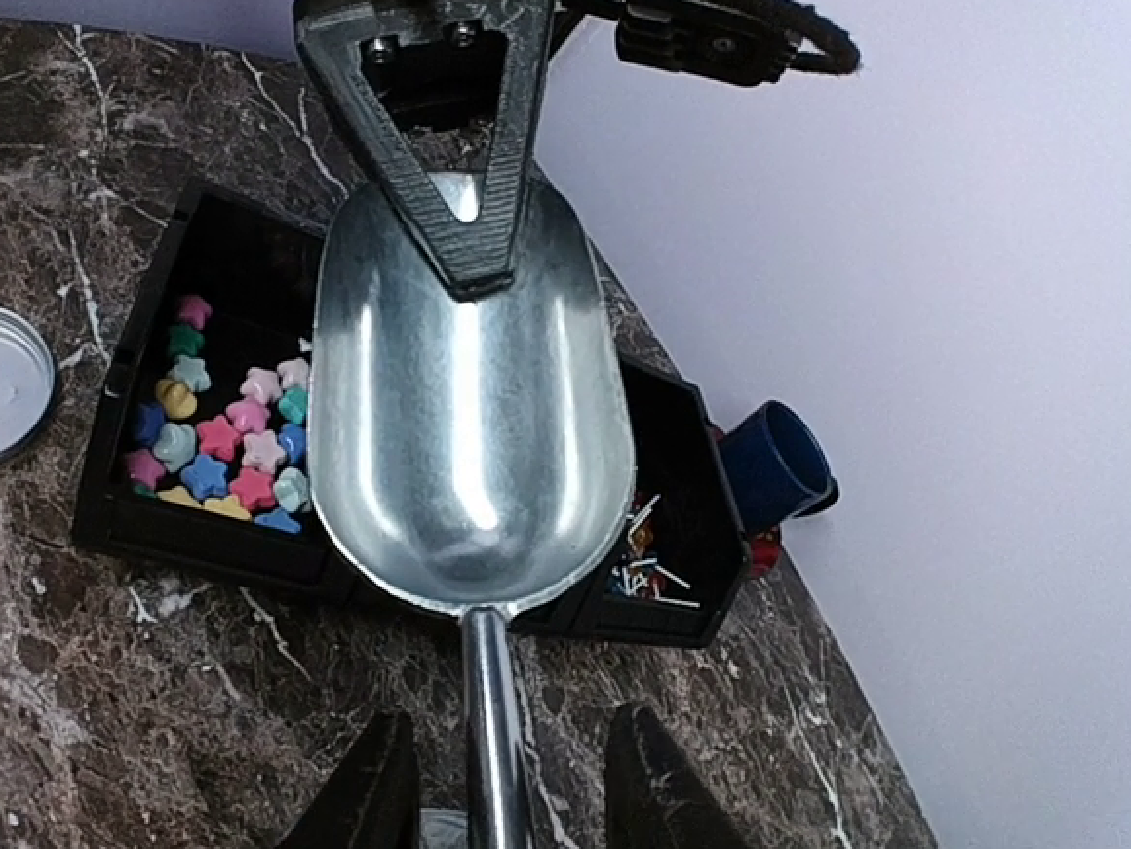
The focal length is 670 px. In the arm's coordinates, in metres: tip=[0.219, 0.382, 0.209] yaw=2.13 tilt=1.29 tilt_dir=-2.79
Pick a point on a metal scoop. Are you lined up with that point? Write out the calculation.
Metal scoop: pixel (470, 436)
Spot straight below the gripper: (221, 815)
Offset right in the picture ≈ 0.004 m
Offset up in the picture ≈ 0.078 m
Picture right, in the arm's axes = (cos(yaw), sin(yaw)) = (cos(2.13), sin(2.13)) = (-0.531, 0.848)
Picture up, in the arm's axes = (-sin(yaw), cos(yaw)) = (-0.848, -0.531)
Move = offset right * picture right + offset up * picture up = 0.004 * (-0.531, 0.848) + 0.078 * (-0.848, -0.531) = (-0.068, -0.038) m
New position = tip + move = (0.219, 0.382) + (-0.068, -0.038) = (0.151, 0.344) m
Length of the move = sqrt((-0.068)^2 + (-0.038)^2) = 0.078 m
Lined up (within 0.02 m)? 0.078 >= 0.02, so no
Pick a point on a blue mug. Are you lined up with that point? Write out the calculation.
Blue mug: pixel (773, 459)
Spot straight below the gripper: (221, 815)
Offset right in the picture ≈ 0.305 m
Offset up in the picture ≈ 0.259 m
Picture right, in the arm's axes = (cos(yaw), sin(yaw)) = (cos(2.13), sin(2.13)) = (-0.531, 0.848)
Picture up, in the arm's axes = (-sin(yaw), cos(yaw)) = (-0.848, -0.531)
Move = offset right * picture right + offset up * picture up = 0.305 * (-0.531, 0.848) + 0.259 * (-0.848, -0.531) = (-0.382, 0.121) m
New position = tip + move = (0.219, 0.382) + (-0.382, 0.121) = (-0.163, 0.503) m
Length of the move = sqrt((-0.382)^2 + 0.121^2) = 0.401 m
Lined up (within 0.02 m)? 0.401 >= 0.02, so no
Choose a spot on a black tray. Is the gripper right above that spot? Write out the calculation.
Black tray: pixel (223, 250)
Spot straight below the gripper: (221, 815)
Offset right in the picture ≈ -0.080 m
Offset up in the picture ≈ 0.251 m
Picture right, in the arm's axes = (cos(yaw), sin(yaw)) = (cos(2.13), sin(2.13)) = (-0.531, 0.848)
Picture up, in the arm's axes = (-sin(yaw), cos(yaw)) = (-0.848, -0.531)
Move = offset right * picture right + offset up * picture up = -0.080 * (-0.531, 0.848) + 0.251 * (-0.848, -0.531) = (-0.170, -0.201) m
New position = tip + move = (0.219, 0.382) + (-0.170, -0.201) = (0.049, 0.181) m
Length of the move = sqrt((-0.170)^2 + (-0.201)^2) = 0.263 m
Lined up (within 0.02 m)? 0.263 >= 0.02, so no
